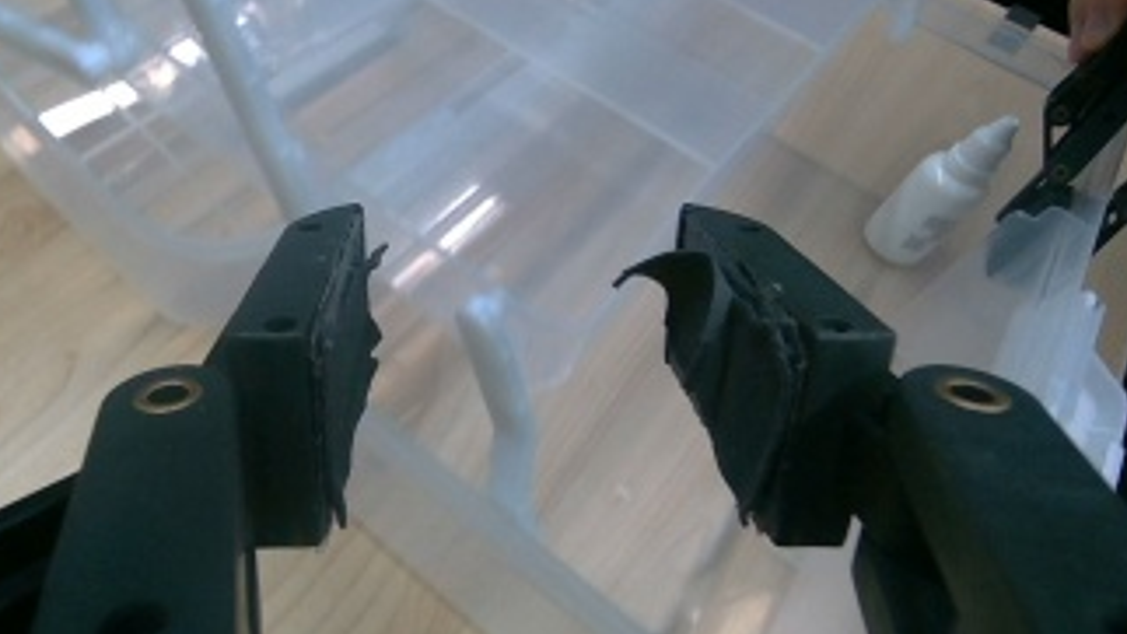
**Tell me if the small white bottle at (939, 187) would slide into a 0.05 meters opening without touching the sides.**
Yes

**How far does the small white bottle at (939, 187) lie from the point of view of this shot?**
Close to 338 millimeters.

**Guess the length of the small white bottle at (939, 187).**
About 86 millimeters, I think.

